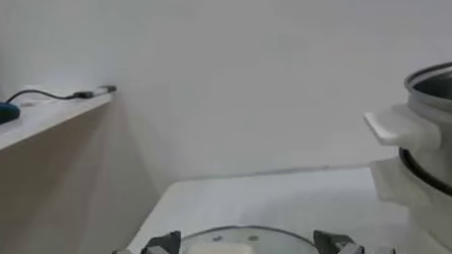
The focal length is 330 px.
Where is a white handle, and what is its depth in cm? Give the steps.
Location: (402, 130)
Edges: (370, 127), (438, 127)
Apparent size = 438 - 370 = 68 px
Real size ≈ 5.4 cm
Distance = focal length · real size / apparent size = 330 · 5.4 / 68 = 26.2 cm
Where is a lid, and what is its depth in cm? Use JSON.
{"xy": [219, 252], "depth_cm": 38.6}
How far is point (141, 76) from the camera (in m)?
0.682
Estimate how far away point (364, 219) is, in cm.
49.7
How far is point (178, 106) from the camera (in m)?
0.691
